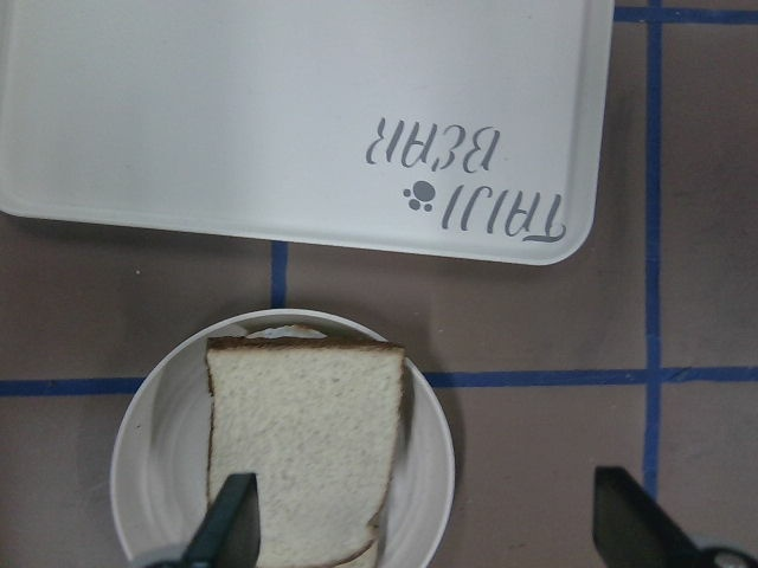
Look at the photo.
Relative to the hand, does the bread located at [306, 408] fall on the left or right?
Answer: left
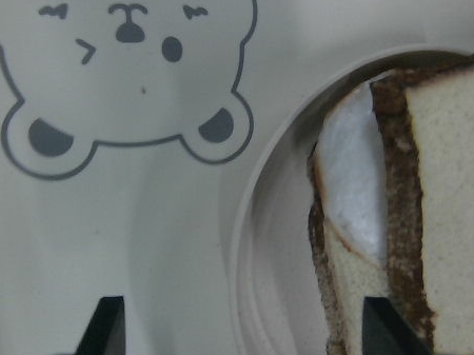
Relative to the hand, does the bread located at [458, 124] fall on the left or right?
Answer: right
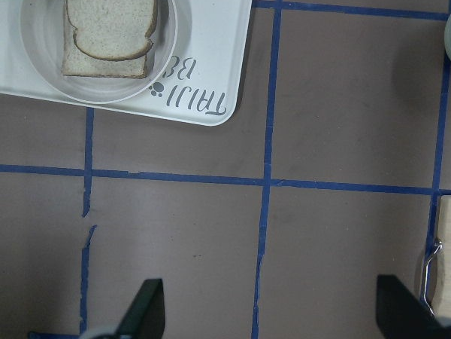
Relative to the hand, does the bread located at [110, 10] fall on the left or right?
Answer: left
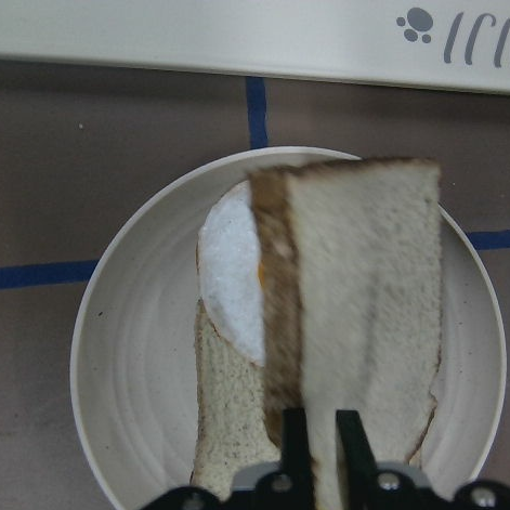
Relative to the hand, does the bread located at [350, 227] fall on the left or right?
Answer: right
